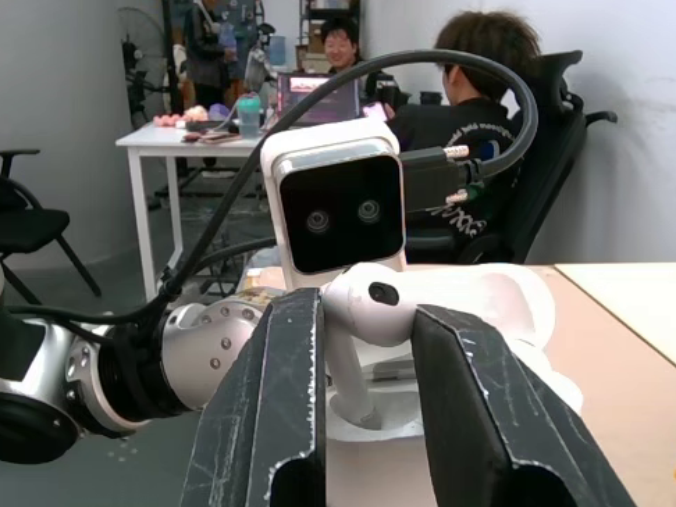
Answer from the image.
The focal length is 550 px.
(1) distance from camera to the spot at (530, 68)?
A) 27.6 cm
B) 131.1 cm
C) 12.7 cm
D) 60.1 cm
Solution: B) 131.1 cm
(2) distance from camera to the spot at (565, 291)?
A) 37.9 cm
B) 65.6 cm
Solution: B) 65.6 cm
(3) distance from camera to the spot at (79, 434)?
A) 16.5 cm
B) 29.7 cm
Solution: B) 29.7 cm
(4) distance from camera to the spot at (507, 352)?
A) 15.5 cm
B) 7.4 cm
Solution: B) 7.4 cm
